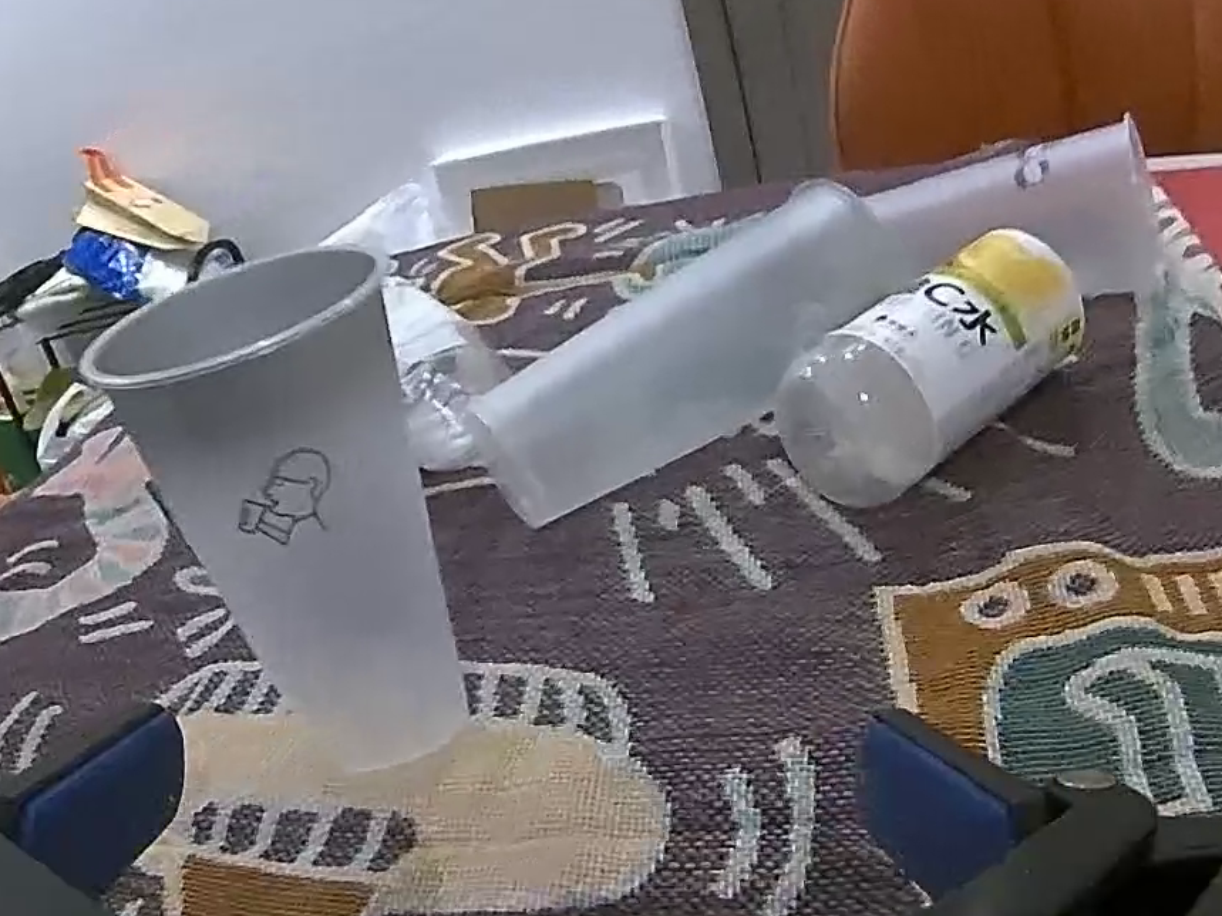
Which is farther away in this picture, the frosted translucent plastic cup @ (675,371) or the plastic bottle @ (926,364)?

the frosted translucent plastic cup

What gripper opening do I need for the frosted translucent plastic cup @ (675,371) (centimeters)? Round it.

7 cm

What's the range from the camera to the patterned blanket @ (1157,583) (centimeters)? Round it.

28 cm

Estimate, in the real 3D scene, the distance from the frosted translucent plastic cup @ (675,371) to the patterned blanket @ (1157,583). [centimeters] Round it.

20 cm

